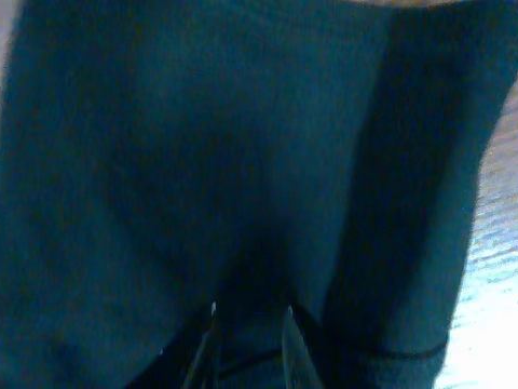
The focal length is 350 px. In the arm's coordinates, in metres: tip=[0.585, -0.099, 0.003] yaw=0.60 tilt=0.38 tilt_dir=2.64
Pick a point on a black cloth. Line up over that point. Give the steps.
Black cloth: pixel (243, 138)
Where the gripper would land: (253, 312)
Error right in the picture ≈ -0.003 m
Error up in the picture ≈ 0.049 m
Picture right, in the arm's axes = (cos(yaw), sin(yaw)) = (cos(0.60), sin(0.60)) = (0.825, 0.565)
Picture up, in the arm's axes = (-sin(yaw), cos(yaw)) = (-0.565, 0.825)
Move = error right * picture right + error up * picture up = -0.003 * (0.825, 0.565) + 0.049 * (-0.565, 0.825) = (-0.030, 0.039) m
Goal = tip + move = (0.585, -0.099) + (-0.030, 0.039) = (0.555, -0.060) m
Length of the move = sqrt((-0.030)^2 + 0.039^2) = 0.049 m
Already lined up (within 0.02 m)? 0.049 >= 0.02, so no
